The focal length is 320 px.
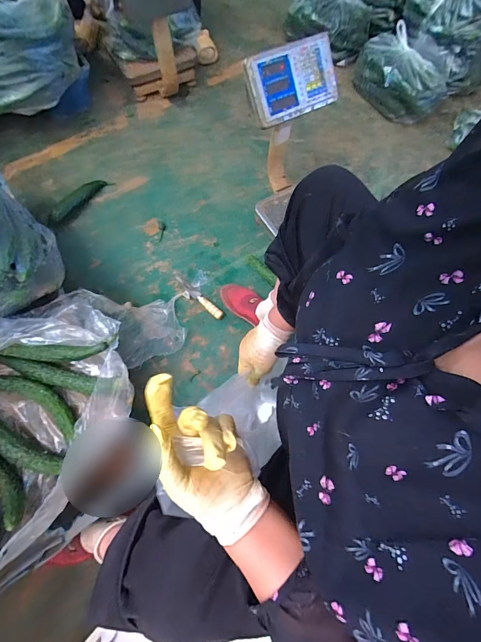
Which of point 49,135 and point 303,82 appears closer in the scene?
point 303,82

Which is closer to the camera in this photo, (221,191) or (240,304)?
(240,304)

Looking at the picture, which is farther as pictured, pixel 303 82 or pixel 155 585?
pixel 303 82

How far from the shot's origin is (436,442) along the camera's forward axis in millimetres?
194

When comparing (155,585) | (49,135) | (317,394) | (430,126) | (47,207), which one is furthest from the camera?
(430,126)

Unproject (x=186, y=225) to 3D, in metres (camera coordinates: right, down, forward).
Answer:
(-0.180, -0.315, 1.062)

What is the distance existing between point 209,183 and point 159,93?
52.7 cm

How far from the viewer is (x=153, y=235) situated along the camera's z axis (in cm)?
104.1

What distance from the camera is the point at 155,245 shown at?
1.03 metres

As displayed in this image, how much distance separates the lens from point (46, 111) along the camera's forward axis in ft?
3.65

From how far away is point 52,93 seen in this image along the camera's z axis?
106.0cm

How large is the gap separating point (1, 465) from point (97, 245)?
2.167 feet

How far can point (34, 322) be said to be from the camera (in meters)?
0.68

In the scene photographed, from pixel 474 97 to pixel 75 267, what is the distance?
1784mm

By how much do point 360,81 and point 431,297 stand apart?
1.48 m

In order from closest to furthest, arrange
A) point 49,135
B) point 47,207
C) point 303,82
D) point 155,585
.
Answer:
point 155,585, point 303,82, point 47,207, point 49,135

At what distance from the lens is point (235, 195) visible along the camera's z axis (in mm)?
1141

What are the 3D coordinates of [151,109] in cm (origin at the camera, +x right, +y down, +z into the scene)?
(-37.1, -87.8, 133.2)

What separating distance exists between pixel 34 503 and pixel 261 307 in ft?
2.06

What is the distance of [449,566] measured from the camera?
15.9cm

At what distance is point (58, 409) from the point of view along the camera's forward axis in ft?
2.14

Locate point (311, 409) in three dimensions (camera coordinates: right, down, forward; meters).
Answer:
(0.060, 0.075, 0.271)

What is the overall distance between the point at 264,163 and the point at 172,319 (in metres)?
0.71
